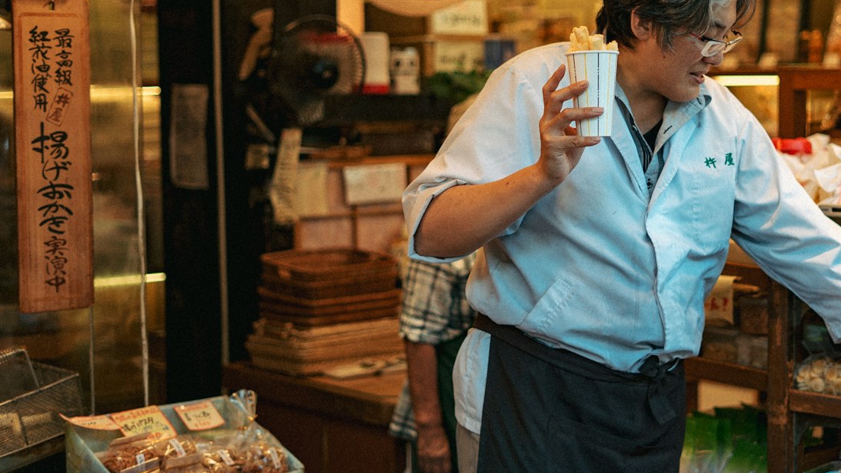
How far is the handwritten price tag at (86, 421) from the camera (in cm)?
257.4
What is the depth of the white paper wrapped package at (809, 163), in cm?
310.5
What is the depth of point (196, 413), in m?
2.730
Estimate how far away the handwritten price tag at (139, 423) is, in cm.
261.9
